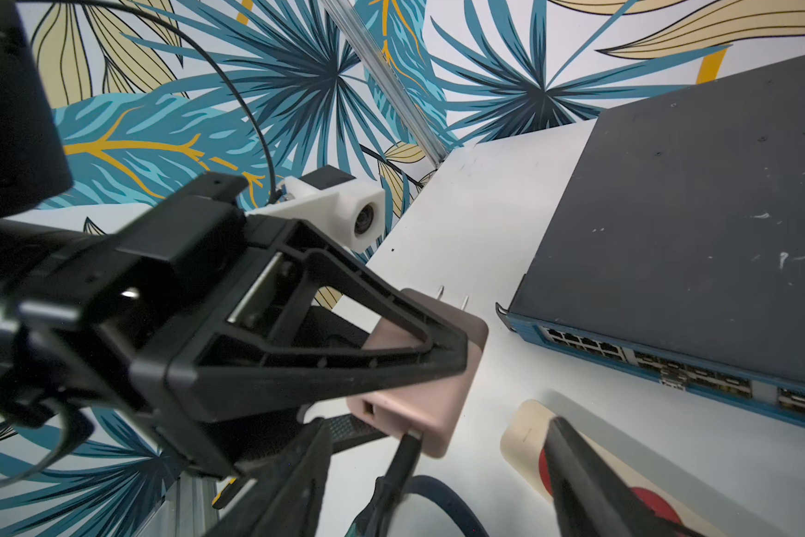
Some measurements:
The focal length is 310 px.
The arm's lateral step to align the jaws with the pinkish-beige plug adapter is 0.5 centimetres to the left.
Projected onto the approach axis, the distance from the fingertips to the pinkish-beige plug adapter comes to 0.7 centimetres.
